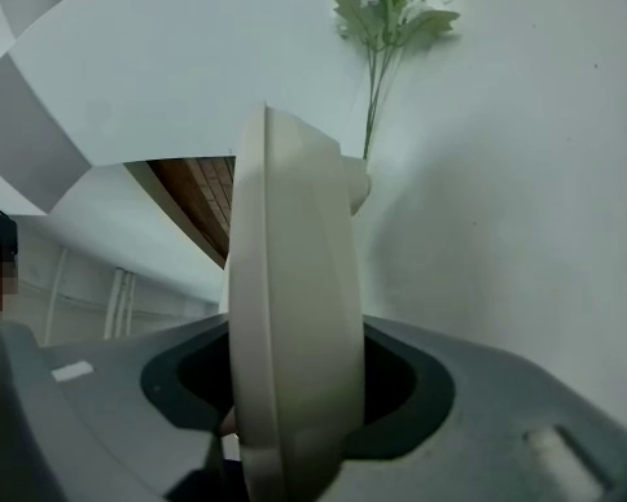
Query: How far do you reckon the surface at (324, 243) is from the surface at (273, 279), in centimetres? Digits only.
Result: 2.5
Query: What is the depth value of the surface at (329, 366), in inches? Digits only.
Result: 2.7
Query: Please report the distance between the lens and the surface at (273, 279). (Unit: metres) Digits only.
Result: 0.067
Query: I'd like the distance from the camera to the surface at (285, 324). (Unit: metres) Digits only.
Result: 0.066
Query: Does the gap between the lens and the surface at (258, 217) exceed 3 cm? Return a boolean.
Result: True
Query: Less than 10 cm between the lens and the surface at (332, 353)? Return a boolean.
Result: True
